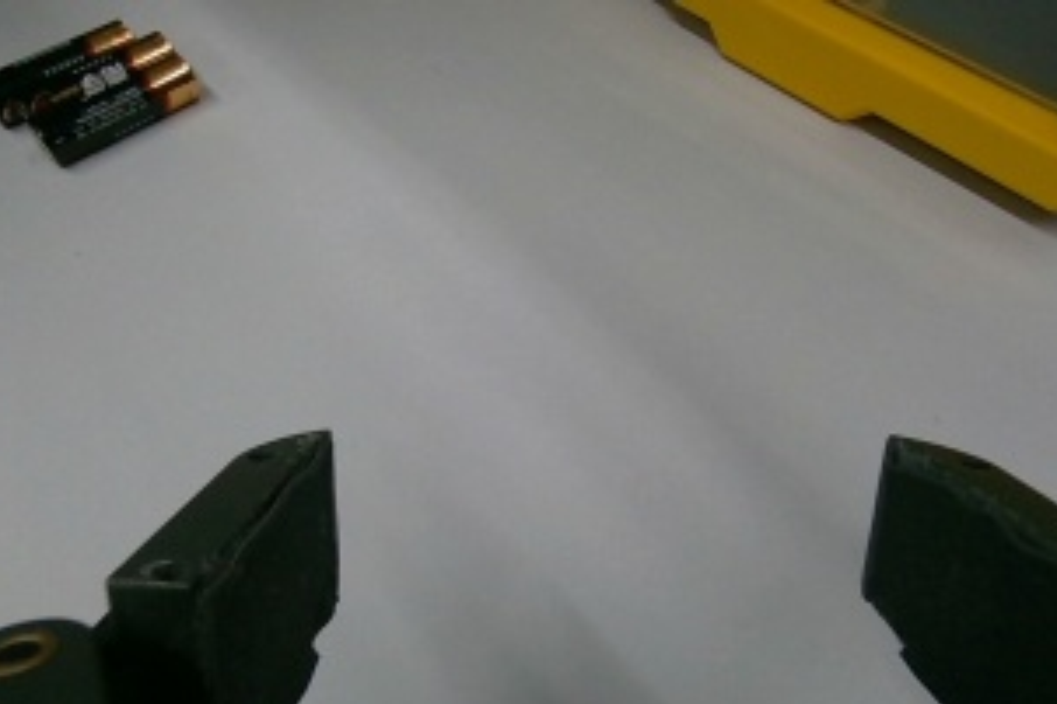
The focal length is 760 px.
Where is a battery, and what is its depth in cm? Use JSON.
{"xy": [82, 127], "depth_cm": 22.7}
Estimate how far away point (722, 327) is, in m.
0.191
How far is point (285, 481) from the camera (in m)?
0.081
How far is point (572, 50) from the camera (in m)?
0.261
